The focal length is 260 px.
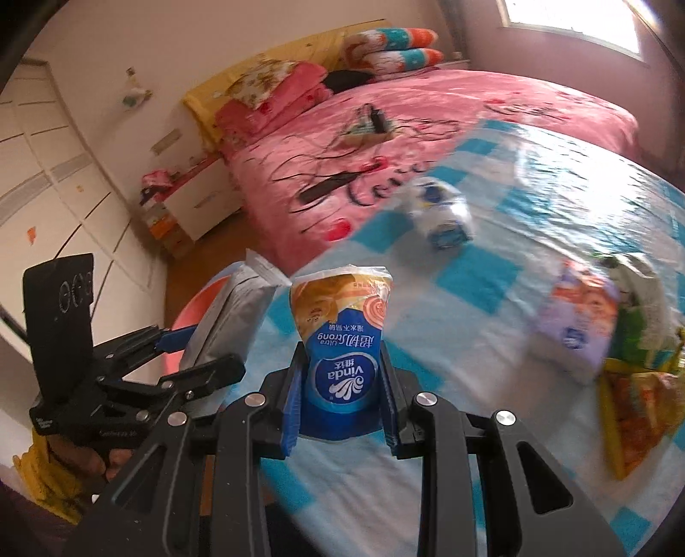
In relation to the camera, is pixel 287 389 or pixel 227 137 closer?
pixel 287 389

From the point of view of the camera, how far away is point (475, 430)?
67mm

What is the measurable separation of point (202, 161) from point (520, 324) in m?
2.141

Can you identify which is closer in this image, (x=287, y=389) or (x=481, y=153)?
(x=287, y=389)

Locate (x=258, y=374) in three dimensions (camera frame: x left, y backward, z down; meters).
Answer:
(0.070, -0.198, 0.073)

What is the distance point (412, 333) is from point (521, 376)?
0.270 feet

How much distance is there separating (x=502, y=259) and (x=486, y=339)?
7.4 centimetres

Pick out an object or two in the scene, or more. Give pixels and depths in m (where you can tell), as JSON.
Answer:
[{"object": "white cabinet wall", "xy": [64, 171]}, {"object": "silver packet", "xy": [231, 317], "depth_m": 0.138}, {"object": "purple tissue pack", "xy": [577, 321]}, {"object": "blue-checked table", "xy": [549, 414], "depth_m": 0.107}]

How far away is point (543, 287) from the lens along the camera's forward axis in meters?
0.159

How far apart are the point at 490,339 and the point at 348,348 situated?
11.1cm

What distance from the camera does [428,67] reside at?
1472mm

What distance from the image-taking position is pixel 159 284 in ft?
4.992

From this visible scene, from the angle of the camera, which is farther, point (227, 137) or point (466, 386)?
point (227, 137)

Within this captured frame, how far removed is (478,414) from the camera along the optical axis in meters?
0.127

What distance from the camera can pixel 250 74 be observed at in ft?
3.800

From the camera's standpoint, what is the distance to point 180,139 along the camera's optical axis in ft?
4.929

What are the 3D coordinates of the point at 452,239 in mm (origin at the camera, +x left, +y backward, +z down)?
(-90, -207, -37)

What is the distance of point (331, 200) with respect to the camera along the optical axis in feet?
1.703
